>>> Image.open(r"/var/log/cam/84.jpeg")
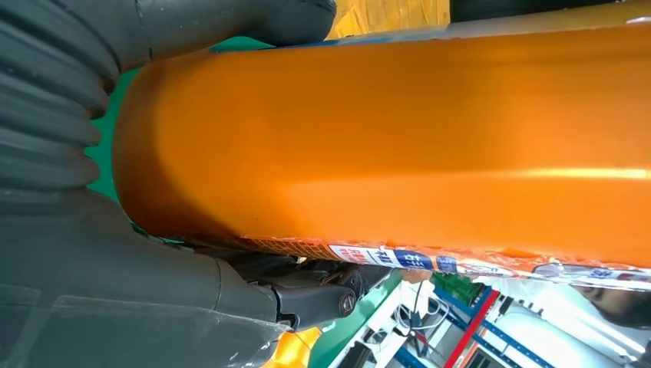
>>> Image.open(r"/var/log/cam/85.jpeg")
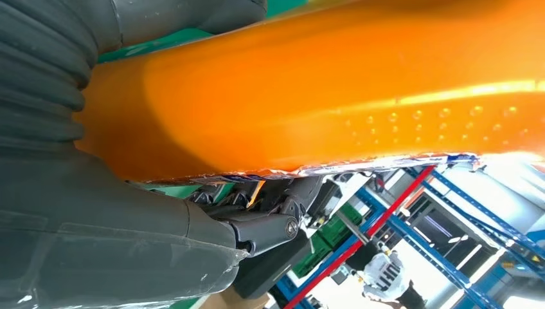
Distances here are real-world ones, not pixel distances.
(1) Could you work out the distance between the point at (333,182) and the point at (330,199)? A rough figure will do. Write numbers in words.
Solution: six centimetres
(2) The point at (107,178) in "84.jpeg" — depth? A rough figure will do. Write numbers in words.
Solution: twenty-three centimetres
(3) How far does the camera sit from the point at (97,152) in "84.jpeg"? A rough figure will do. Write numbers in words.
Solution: twenty-two centimetres
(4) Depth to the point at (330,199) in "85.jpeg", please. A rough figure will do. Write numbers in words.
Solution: eighty-nine centimetres
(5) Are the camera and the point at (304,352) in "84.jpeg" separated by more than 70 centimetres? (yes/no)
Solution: no
